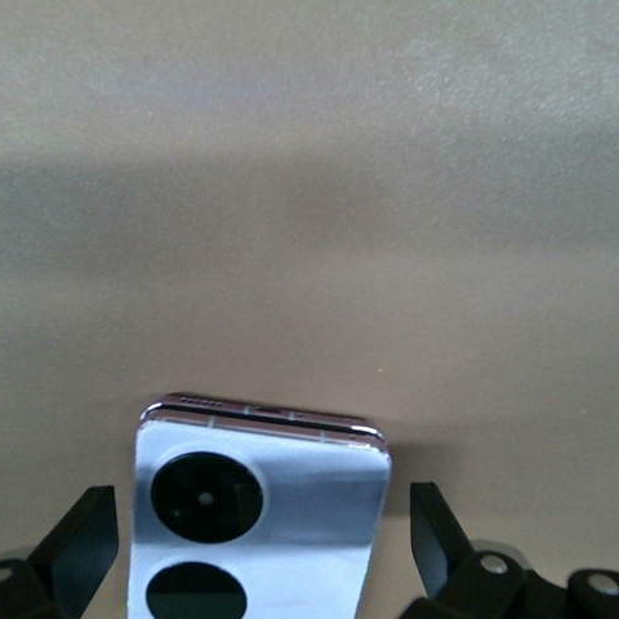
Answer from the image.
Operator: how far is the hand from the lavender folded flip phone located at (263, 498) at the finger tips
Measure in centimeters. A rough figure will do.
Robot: Approximately 2 cm
